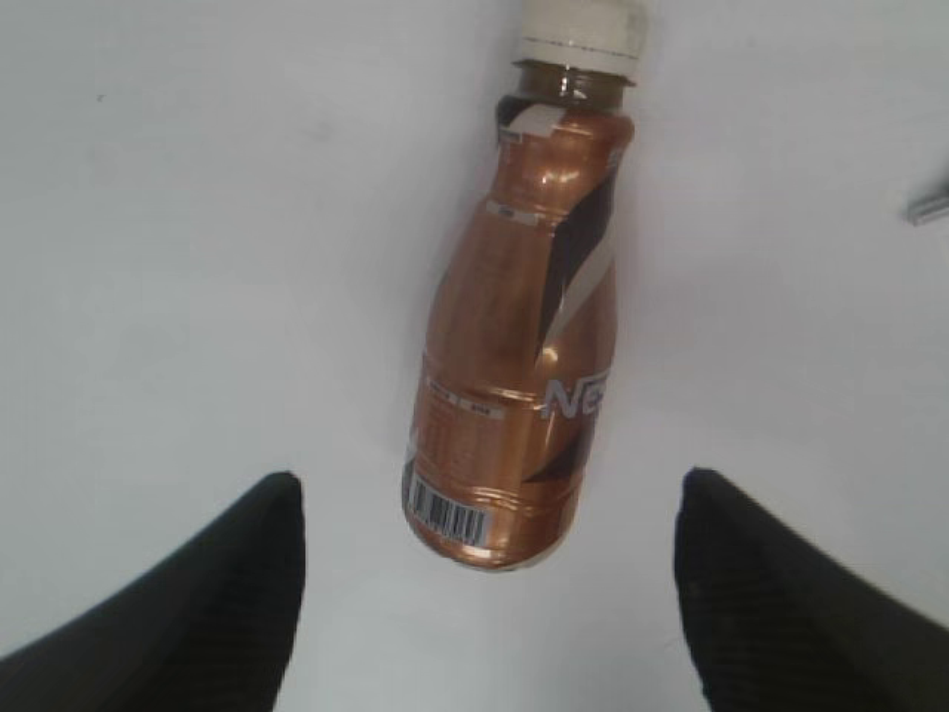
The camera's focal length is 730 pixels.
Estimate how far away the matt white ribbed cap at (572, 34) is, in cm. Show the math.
True size: about 3.0 cm
Edge pixels: (522, 29), (642, 41)
Size in the image = sqrt((642 - 522)^2 + (41 - 29)^2) = 121 px
Distance from the camera = focal length * true size / size in the image = 730 * 3.0 / 121 = 18.1 cm
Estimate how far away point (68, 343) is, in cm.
28.1
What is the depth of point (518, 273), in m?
0.195
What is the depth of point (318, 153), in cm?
24.1
